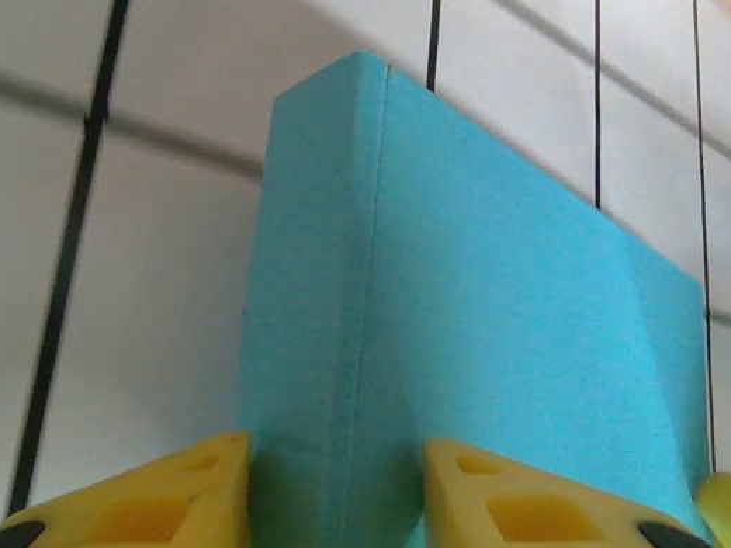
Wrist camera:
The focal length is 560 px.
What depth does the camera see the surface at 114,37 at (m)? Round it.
0.13 m.
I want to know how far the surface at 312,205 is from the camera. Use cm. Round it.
10 cm.
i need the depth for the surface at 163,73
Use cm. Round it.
13 cm.
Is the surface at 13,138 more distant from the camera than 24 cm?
No.
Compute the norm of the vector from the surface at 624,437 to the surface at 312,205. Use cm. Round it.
12 cm.
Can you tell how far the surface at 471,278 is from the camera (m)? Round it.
0.11 m.
